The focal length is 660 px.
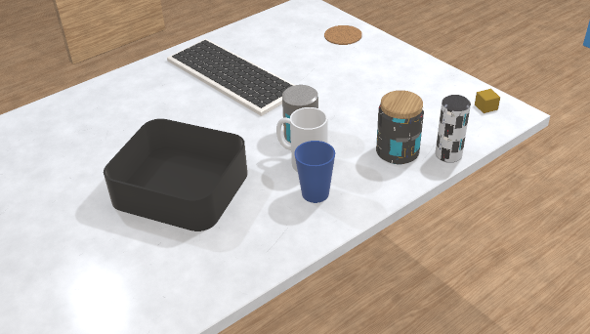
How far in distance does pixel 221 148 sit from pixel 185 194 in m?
0.13

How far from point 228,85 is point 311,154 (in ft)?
1.28

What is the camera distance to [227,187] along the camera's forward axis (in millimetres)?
1241

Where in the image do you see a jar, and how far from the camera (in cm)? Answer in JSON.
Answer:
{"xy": [400, 127], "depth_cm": 127.8}

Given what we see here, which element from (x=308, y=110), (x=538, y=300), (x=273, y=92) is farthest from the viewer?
(x=538, y=300)

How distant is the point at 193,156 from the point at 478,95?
2.073ft

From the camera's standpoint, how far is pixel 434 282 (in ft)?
6.18

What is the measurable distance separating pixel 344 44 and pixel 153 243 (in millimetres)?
791

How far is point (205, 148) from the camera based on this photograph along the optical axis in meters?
1.36

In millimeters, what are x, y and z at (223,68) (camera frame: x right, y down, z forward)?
(-177, -241, 1614)

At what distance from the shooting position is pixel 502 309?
1.81 meters

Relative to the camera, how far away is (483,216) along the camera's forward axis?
2.08 meters

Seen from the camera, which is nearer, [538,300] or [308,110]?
[308,110]

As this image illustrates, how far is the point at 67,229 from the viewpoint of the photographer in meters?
1.23

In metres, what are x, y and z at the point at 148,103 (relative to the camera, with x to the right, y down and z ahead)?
(-0.345, -0.151, 1.541)

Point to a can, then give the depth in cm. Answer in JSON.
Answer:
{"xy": [452, 128], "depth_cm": 128.4}

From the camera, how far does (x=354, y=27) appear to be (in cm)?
177.4

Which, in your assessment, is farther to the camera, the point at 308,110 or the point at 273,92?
the point at 273,92

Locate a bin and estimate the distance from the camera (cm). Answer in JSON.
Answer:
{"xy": [177, 172], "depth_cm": 134.1}

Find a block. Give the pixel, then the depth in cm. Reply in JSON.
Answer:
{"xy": [486, 101], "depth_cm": 144.5}

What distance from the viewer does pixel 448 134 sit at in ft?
4.25
